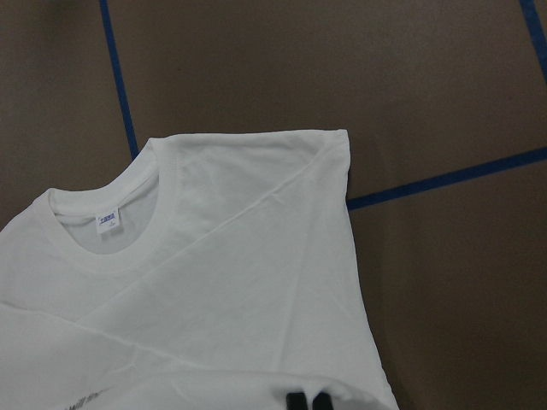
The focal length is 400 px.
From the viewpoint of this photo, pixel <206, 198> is 15.8 in away.
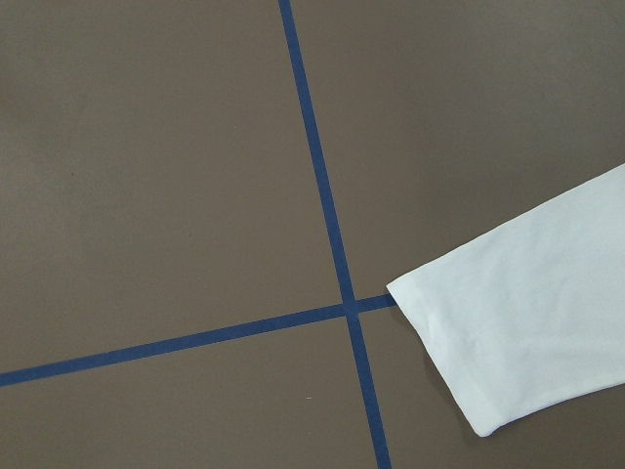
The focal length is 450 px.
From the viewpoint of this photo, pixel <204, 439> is 13.4 in away.
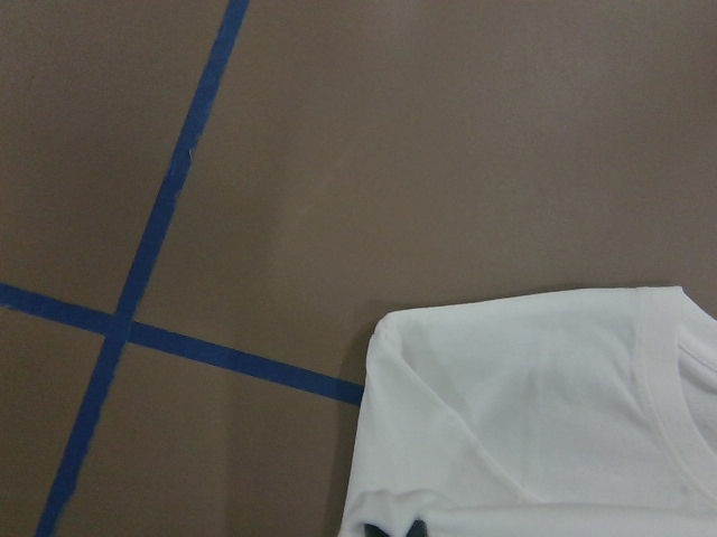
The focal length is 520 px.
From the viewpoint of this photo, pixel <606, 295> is 11.2 in away.
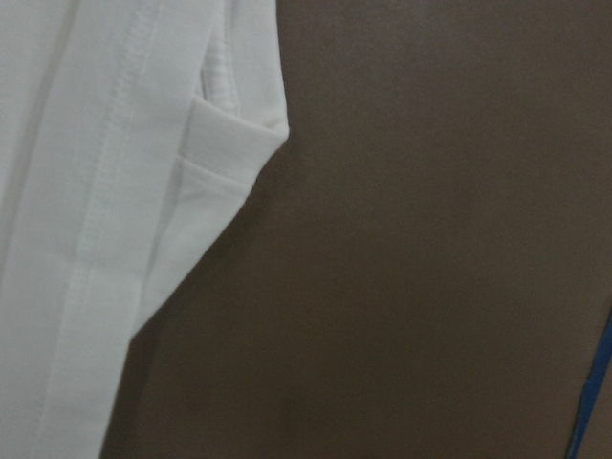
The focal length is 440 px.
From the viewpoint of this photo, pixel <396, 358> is 7.0 in away.
